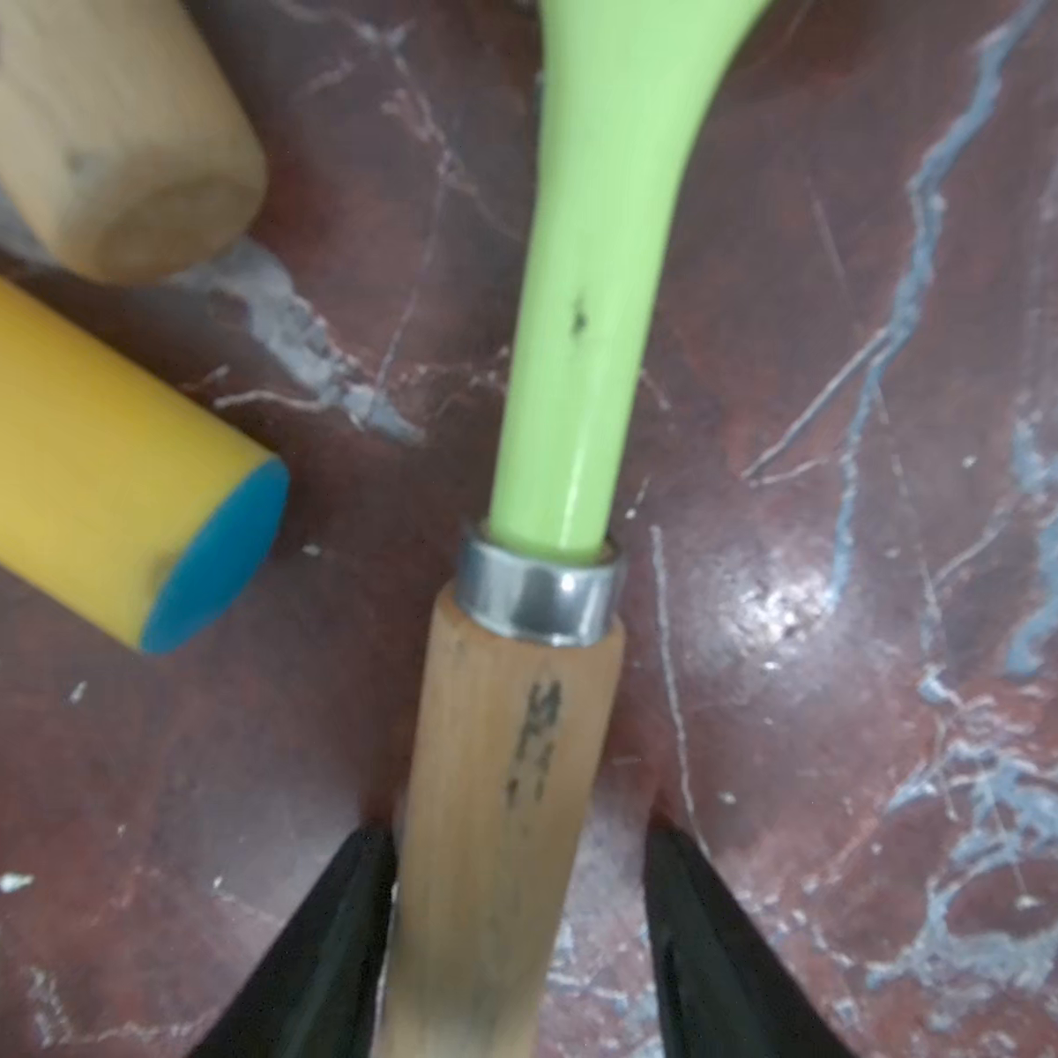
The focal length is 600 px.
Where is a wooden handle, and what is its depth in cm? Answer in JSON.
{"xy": [513, 718], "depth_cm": 6.4}
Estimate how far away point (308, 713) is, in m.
0.092
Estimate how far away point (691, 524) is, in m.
0.084
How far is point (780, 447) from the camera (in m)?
0.082
